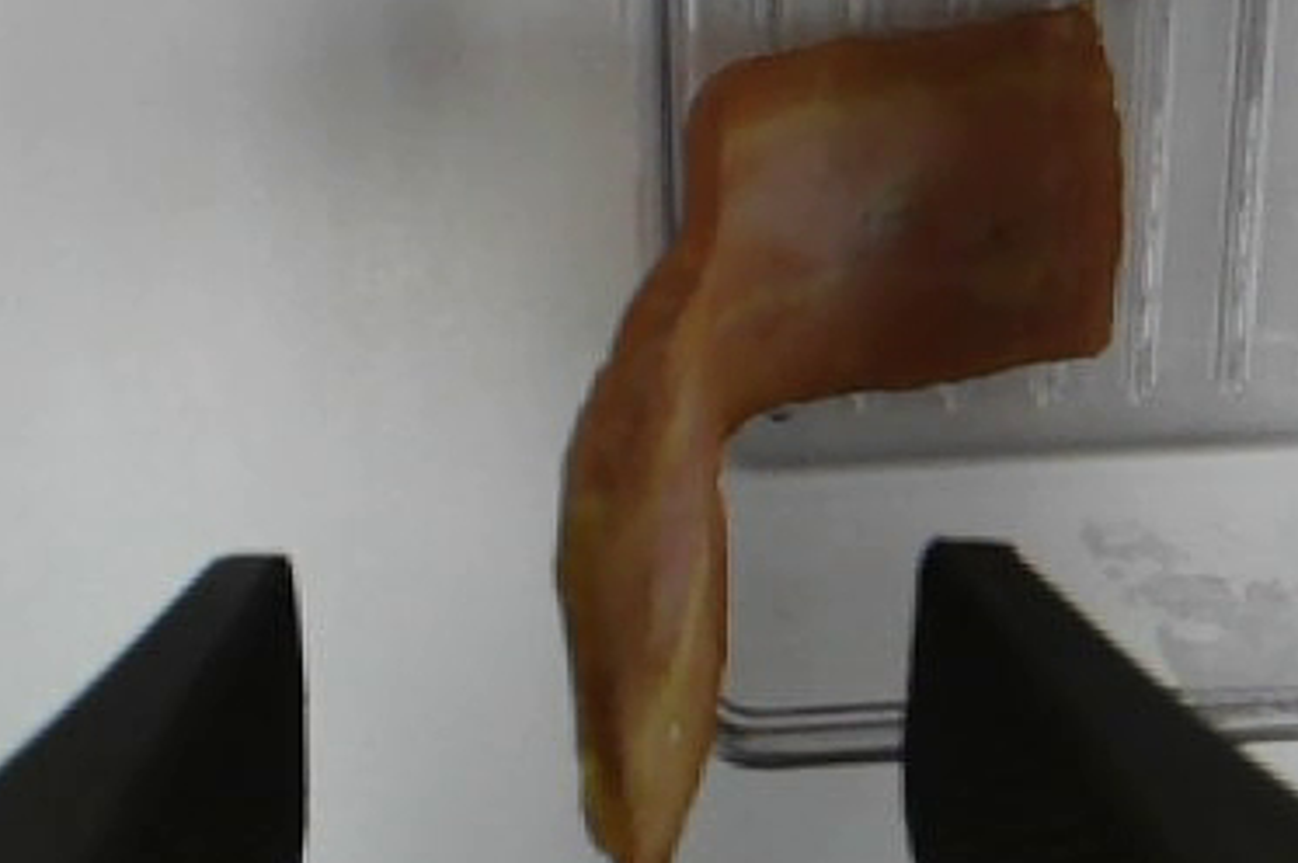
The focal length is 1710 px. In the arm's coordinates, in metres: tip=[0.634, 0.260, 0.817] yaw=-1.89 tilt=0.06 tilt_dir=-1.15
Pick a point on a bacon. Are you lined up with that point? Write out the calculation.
Bacon: pixel (833, 297)
Where the gripper would land: (598, 667)
Error right in the image ≈ 0.031 m
Error up in the image ≈ -0.002 m
Image right, in the arm's axes = (cos(yaw), sin(yaw)) = (cos(-1.89), sin(-1.89)) = (-0.314, -0.949)
Image up, in the arm's axes = (-sin(yaw), cos(yaw)) = (0.949, -0.314)
Move = error right × image right + error up × image up = 0.031 × (-0.314, -0.949) + (-0.002) × (0.949, -0.314) = (-0.012, -0.029) m
Goal = tip + move = (0.634, 0.260) + (-0.012, -0.029) = (0.622, 0.231) m
Distance to move = √((-0.012)² + (-0.029)²) = 0.031 m
Lined up (within 0.02 m)? 0.031 ≥ 0.02, so no
